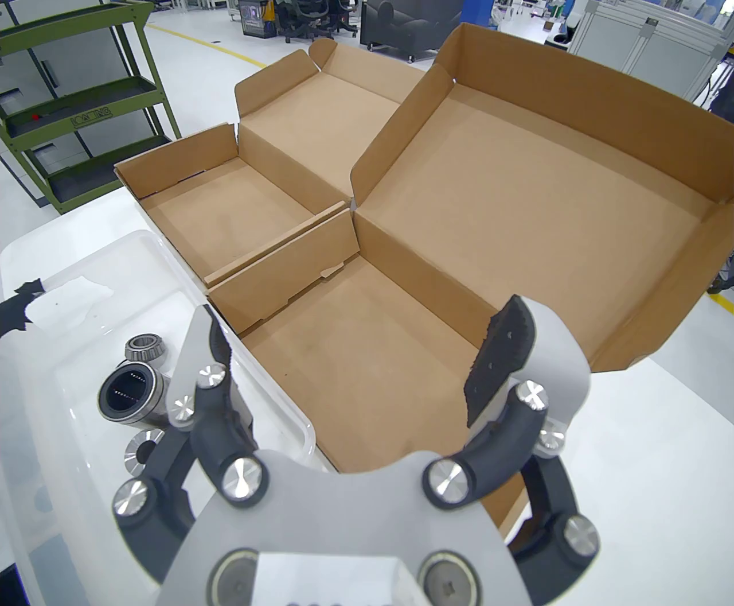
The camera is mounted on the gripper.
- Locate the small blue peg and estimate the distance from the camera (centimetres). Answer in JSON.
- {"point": null, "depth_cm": null}
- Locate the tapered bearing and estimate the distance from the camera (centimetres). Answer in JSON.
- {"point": [144, 346], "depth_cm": 28.8}
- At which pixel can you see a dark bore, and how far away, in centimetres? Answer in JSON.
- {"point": [128, 395], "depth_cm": 24.1}
